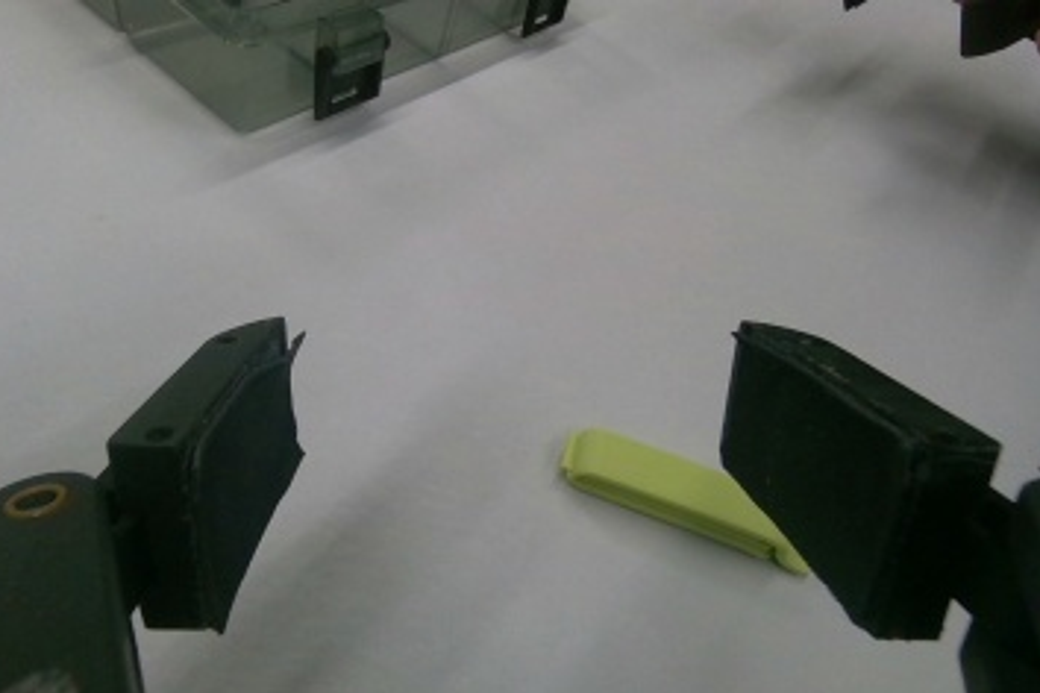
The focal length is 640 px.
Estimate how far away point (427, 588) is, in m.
0.135
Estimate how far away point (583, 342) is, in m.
0.186
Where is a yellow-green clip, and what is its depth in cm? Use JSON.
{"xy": [662, 485], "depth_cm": 15.0}
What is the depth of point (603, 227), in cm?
21.9
